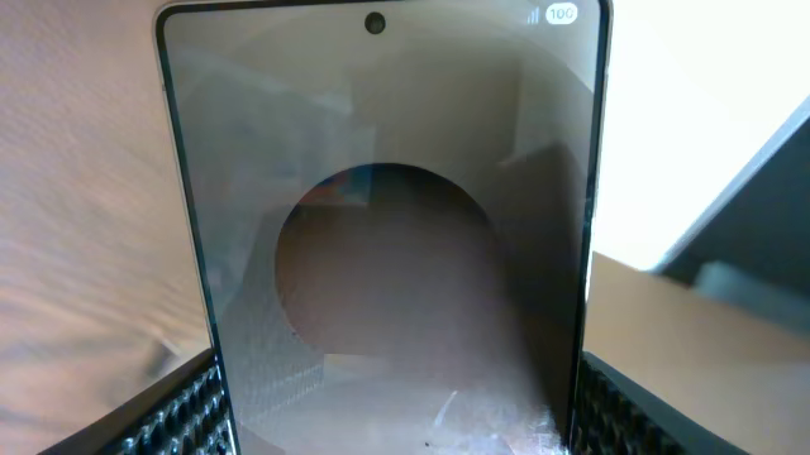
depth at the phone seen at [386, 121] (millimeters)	73
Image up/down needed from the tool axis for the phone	up
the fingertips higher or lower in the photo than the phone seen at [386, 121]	lower
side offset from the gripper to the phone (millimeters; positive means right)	-3
